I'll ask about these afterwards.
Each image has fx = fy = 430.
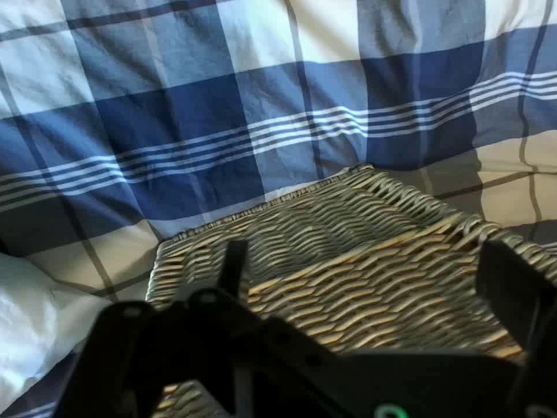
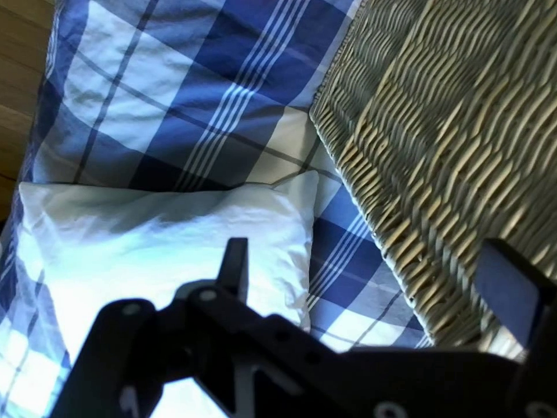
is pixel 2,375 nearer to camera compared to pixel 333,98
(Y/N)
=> N.
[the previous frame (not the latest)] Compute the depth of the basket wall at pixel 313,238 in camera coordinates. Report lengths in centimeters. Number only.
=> 43.1
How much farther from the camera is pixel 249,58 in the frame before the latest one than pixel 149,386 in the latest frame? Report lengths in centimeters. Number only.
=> 35.5
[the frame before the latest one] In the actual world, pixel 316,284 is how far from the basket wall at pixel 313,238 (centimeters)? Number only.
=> 8.0
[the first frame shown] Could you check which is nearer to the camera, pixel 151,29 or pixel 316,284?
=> pixel 316,284
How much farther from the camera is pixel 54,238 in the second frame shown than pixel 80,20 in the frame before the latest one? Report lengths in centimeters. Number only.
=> 19.1
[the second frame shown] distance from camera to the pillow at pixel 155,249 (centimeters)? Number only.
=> 61.9
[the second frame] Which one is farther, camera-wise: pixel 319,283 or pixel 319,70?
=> pixel 319,283
